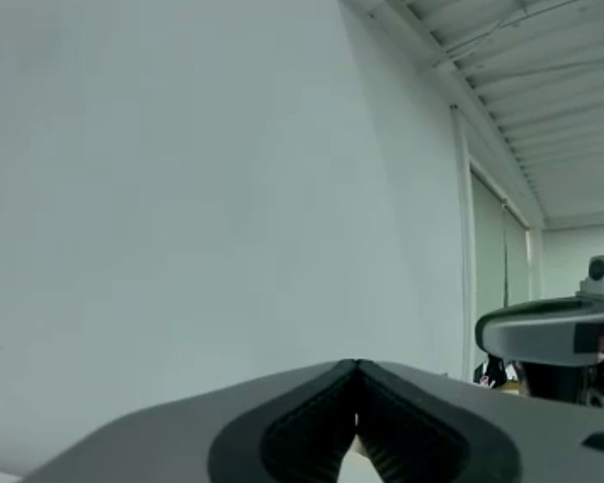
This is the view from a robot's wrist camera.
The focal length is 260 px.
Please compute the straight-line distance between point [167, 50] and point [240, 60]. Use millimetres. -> Point [167, 50] and point [240, 60] are 191 mm apart.
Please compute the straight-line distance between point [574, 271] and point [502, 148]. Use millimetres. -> Point [574, 271] and point [502, 148] are 3251 mm apart.
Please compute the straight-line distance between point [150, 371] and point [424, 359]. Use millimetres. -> Point [150, 371] and point [424, 359] are 987 mm apart.
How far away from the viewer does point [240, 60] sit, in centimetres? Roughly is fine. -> From where the picture was taken, point [240, 60] is about 61 cm away.
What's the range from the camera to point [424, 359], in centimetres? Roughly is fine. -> Seen from the camera, point [424, 359] lies at a depth of 96 cm.
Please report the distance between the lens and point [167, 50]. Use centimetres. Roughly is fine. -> The camera is separated from point [167, 50] by 51 cm.
